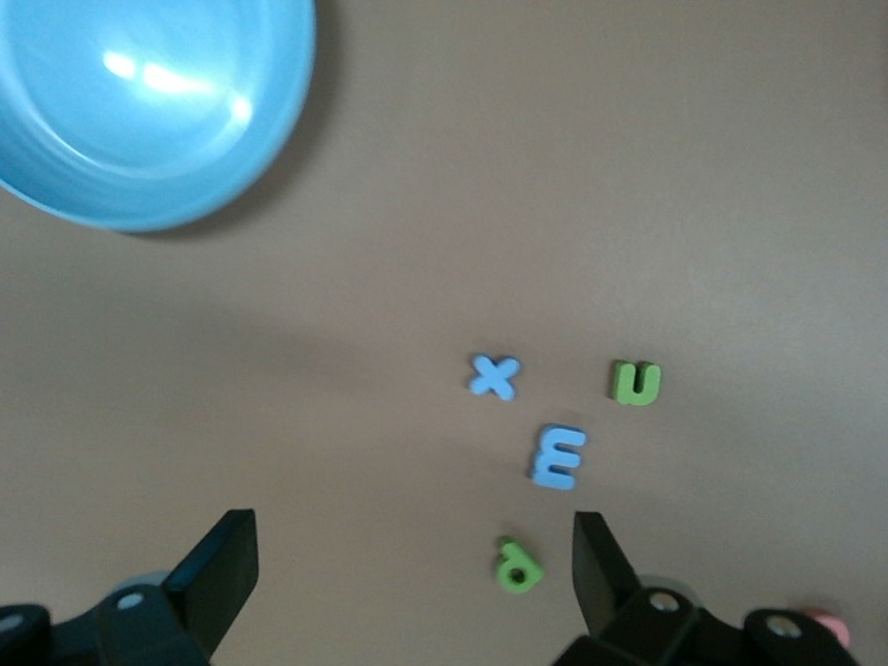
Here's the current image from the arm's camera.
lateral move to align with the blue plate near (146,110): Left: 14.7 centimetres.
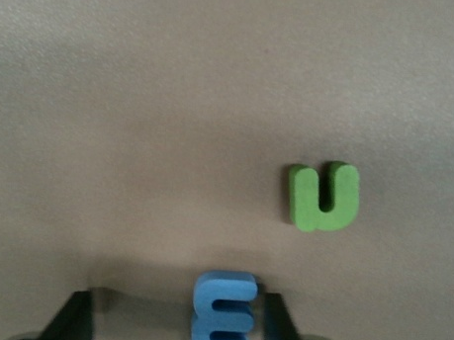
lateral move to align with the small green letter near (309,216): Right: 4.9 centimetres.
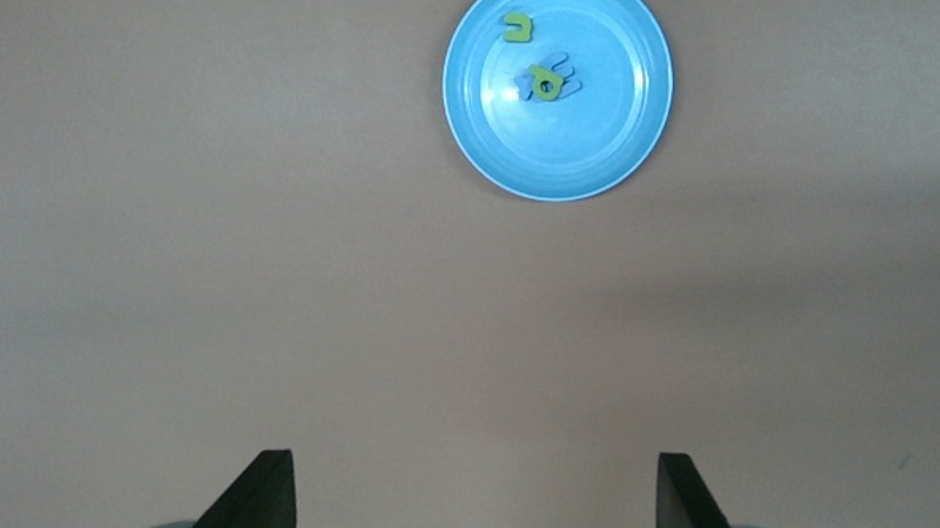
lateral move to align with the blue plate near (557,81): Right: 4.8 centimetres.
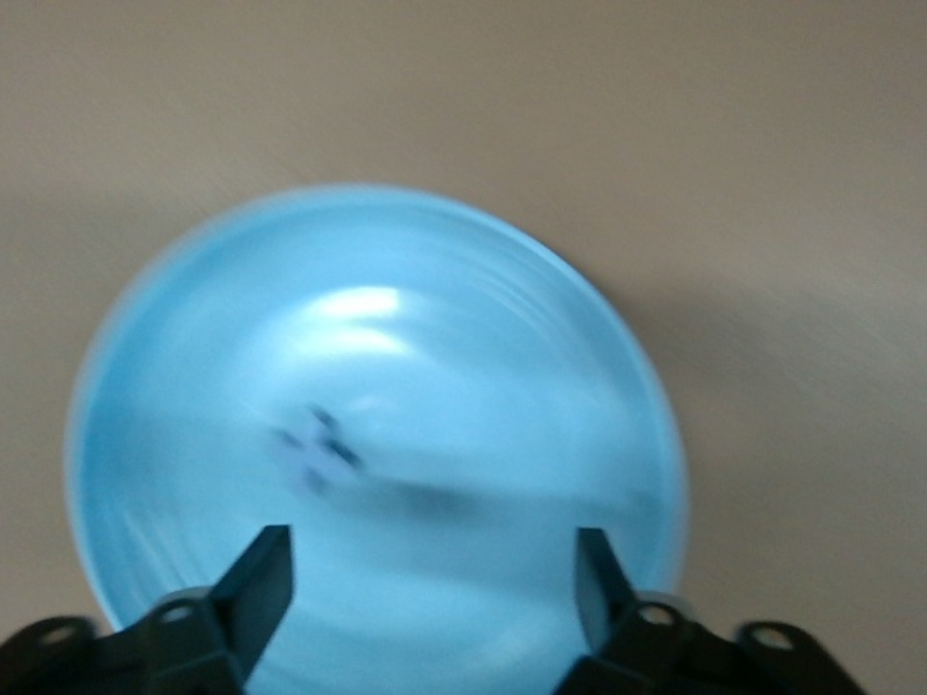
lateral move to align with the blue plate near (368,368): Left: 2.4 centimetres.
